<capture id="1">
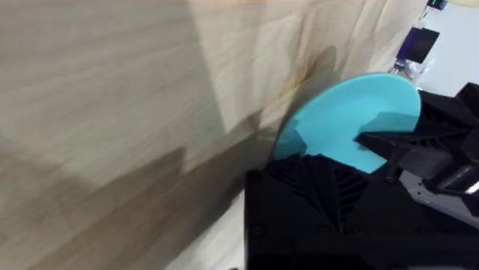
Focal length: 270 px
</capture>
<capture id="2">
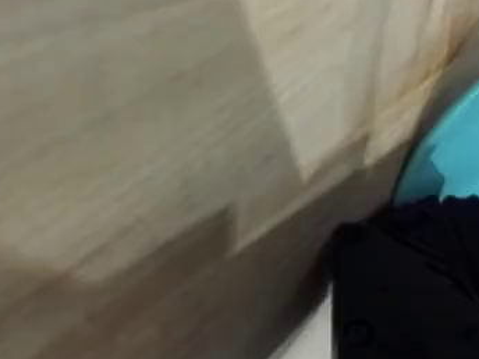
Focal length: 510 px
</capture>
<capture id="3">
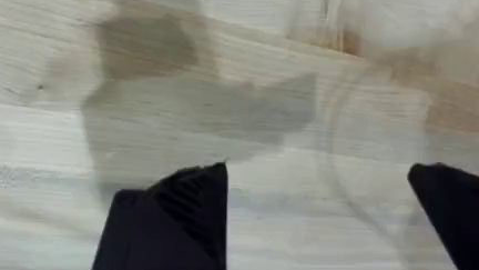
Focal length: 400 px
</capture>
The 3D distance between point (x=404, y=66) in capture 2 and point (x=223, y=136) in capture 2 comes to 7.5 cm.
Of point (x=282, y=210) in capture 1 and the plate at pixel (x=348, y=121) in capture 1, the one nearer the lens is point (x=282, y=210) in capture 1.
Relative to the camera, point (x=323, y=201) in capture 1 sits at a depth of 15.2 cm.
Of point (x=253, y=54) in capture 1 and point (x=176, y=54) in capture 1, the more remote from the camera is point (x=253, y=54) in capture 1.
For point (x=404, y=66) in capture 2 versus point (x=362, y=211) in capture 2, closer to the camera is point (x=404, y=66) in capture 2.
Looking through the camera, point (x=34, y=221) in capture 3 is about 31.5 cm away.
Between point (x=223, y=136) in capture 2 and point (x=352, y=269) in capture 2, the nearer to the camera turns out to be point (x=223, y=136) in capture 2.
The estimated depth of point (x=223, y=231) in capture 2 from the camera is 10.1 cm.
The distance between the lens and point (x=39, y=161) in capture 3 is 30.2 cm.
